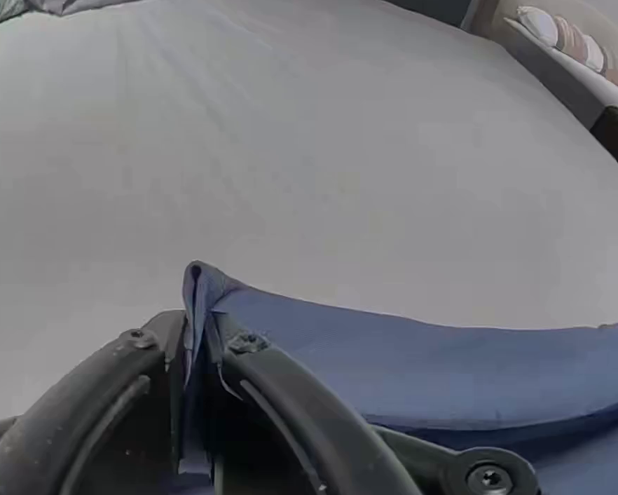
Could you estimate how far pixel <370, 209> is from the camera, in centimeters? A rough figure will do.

about 40cm

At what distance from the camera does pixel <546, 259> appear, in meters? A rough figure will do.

about 0.46m

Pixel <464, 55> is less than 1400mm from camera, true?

yes

